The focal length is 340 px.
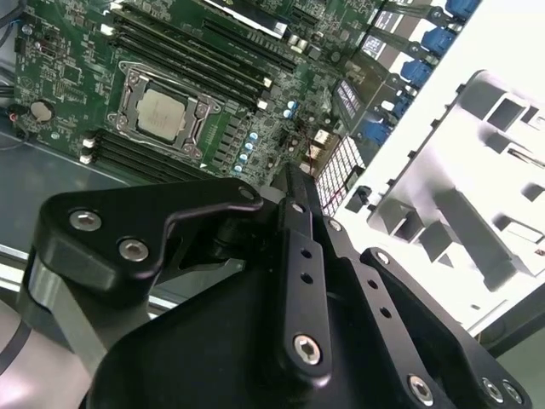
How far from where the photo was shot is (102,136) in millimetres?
352

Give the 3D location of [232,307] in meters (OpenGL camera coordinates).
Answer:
(-0.009, -0.024, -0.077)

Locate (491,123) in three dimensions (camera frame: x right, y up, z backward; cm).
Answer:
(21.6, 7.6, -32.7)

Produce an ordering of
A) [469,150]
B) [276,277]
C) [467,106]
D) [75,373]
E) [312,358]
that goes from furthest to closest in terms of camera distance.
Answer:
[75,373]
[469,150]
[467,106]
[276,277]
[312,358]

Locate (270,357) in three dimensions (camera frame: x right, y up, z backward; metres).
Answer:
(0.000, -0.029, -0.063)

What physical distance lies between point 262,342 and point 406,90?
19.4 cm

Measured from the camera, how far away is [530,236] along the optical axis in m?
0.407

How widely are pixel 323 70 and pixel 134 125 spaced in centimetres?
19.5

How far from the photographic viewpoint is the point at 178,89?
323mm

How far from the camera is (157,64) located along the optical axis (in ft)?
1.029

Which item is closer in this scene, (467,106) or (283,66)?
(283,66)

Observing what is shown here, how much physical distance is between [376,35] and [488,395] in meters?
0.263

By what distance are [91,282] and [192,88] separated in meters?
0.287

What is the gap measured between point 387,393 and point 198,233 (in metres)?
0.066

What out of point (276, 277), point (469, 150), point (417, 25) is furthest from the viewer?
point (469, 150)

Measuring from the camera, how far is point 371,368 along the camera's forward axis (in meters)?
0.073

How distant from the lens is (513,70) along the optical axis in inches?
12.76

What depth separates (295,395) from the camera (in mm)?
60

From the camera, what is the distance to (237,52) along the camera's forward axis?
307mm

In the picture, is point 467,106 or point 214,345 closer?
point 214,345

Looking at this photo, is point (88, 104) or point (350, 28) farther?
point (88, 104)

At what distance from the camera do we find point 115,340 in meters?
0.065

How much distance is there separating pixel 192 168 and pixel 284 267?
0.305 meters
